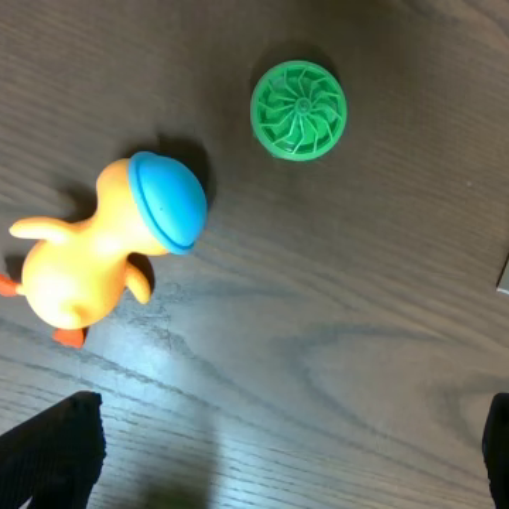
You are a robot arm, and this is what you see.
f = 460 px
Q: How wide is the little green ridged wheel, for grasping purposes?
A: About 4.9 cm.
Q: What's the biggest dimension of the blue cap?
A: About 5.0 cm.
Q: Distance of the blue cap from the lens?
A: About 21.6 cm.
